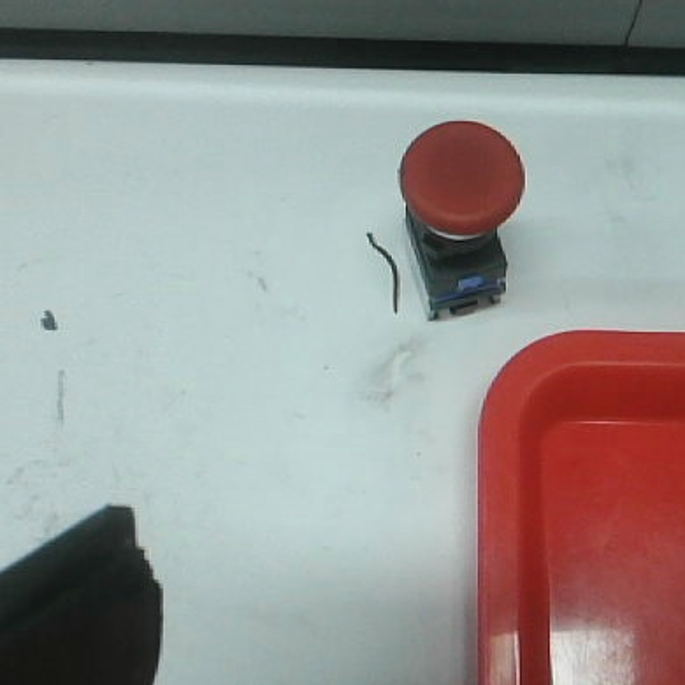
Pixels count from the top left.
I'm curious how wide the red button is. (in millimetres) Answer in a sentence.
In reality, the red button is 37 mm wide.
